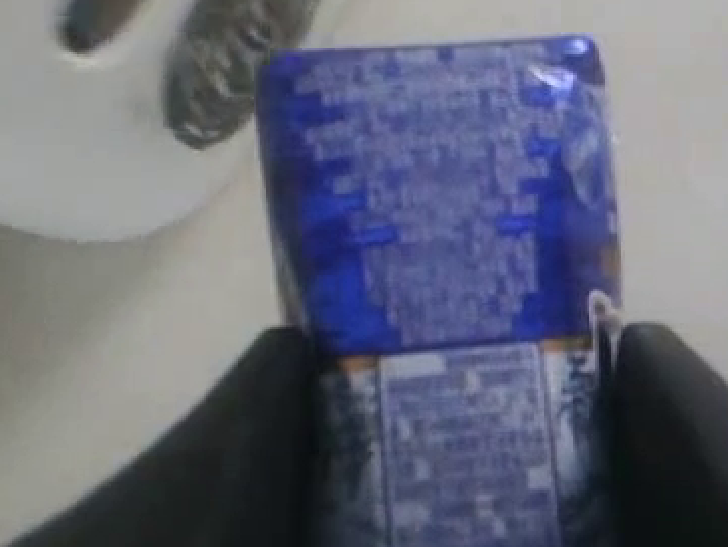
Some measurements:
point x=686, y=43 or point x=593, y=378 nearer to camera Point x=593, y=378.
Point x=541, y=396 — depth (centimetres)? 10.9 centimeters.
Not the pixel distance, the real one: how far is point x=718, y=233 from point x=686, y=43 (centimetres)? 5.8 centimeters.
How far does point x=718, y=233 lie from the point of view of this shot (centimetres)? 26.5 centimeters.
